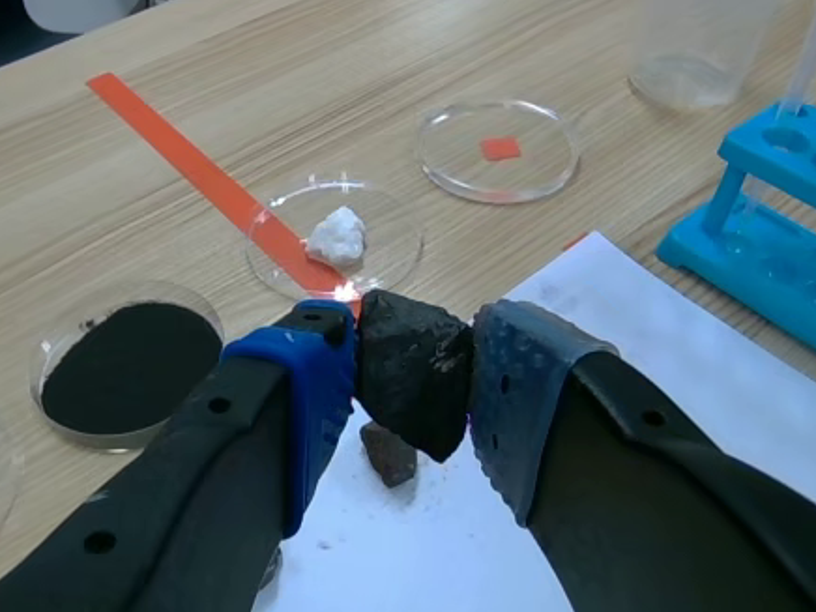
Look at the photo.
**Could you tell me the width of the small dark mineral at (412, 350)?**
0.8 inches

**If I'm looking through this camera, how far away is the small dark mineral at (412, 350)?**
5.4 inches

